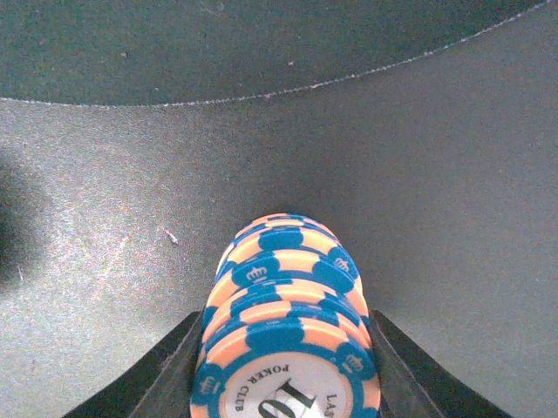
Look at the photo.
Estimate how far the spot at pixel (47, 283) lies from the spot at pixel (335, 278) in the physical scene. The distance is about 0.09 m.
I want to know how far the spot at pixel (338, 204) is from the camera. It's 0.10 m away.
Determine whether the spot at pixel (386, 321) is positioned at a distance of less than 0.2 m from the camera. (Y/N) Y
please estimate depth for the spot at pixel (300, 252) Somewhere near 0.08 m.
